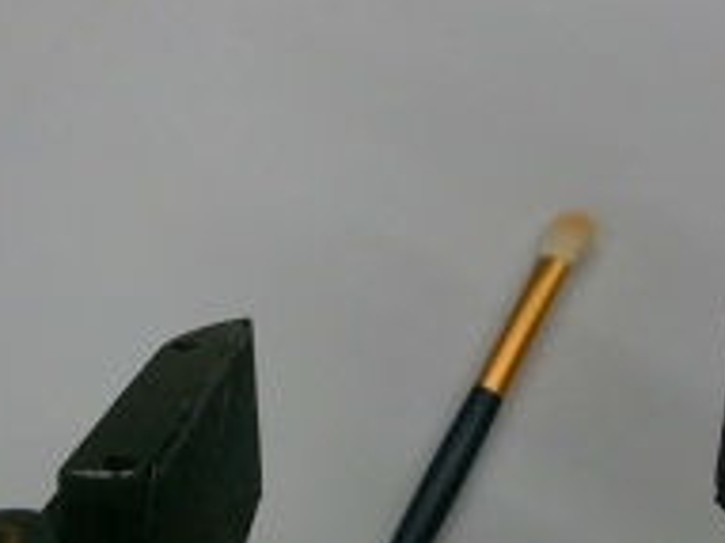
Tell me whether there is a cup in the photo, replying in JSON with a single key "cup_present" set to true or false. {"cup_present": false}
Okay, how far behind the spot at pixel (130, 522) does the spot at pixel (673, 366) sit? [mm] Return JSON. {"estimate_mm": 106}
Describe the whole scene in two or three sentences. A slim makeup brush with a dark handle, a gold-coloured metal band and a pale, rounded tip lies diagonally on a plain light grey surface. A black gripper finger juts in at the lower left, and a sliver of another dark part shows at the right edge. The rest of the surface is empty.
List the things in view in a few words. A makeup brush, dark gripper fingers, and a pale grey surface.
